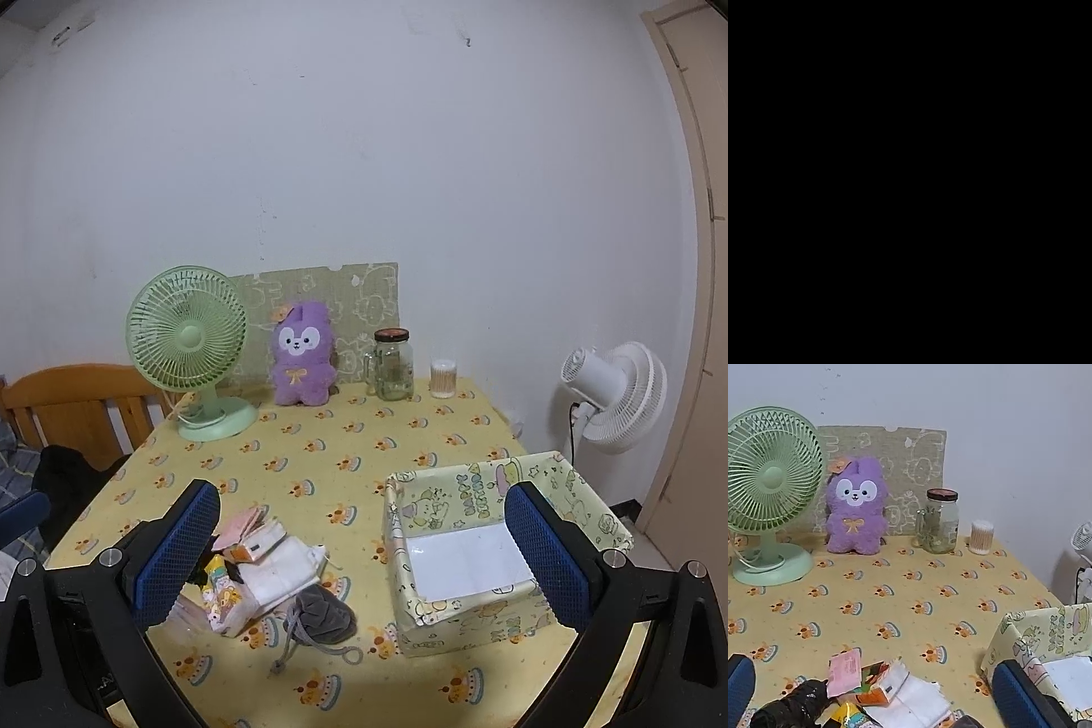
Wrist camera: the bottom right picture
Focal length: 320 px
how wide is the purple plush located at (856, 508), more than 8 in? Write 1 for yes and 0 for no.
0
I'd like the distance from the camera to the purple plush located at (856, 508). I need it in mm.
That's 673 mm.
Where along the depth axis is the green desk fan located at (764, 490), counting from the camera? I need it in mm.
Its depth is about 456 mm.
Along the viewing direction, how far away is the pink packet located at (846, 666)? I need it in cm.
35.9 cm or so.
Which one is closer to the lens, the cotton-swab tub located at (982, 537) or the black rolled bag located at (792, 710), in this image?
The black rolled bag is in front.
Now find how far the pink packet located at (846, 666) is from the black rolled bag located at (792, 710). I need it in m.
Roughly 0.096 m.
